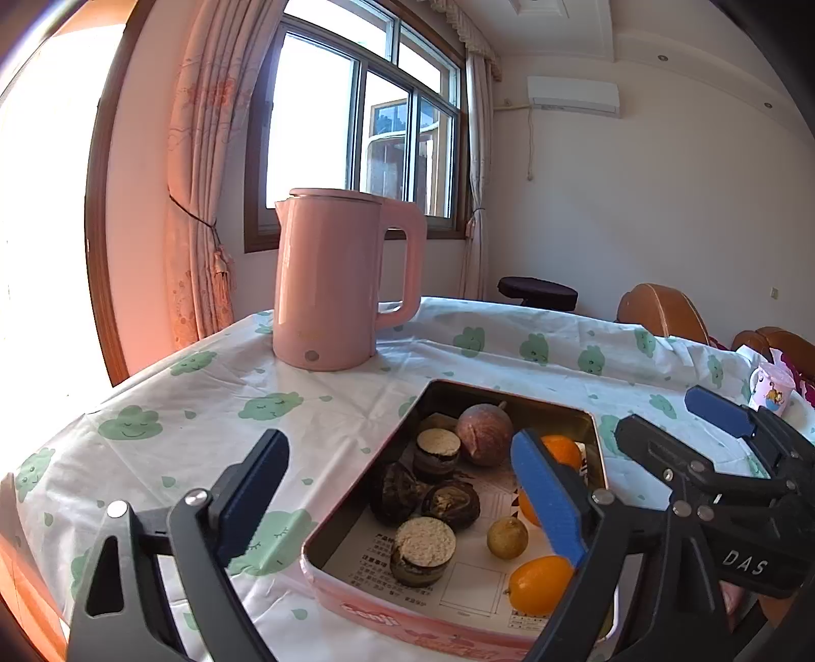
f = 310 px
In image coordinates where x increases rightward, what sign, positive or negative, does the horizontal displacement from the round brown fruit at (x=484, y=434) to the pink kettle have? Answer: negative
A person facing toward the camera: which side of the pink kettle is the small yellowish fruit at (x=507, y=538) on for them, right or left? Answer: left
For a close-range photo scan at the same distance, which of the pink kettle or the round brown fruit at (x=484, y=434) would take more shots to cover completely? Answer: the pink kettle
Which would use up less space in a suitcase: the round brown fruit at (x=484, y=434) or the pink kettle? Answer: the round brown fruit
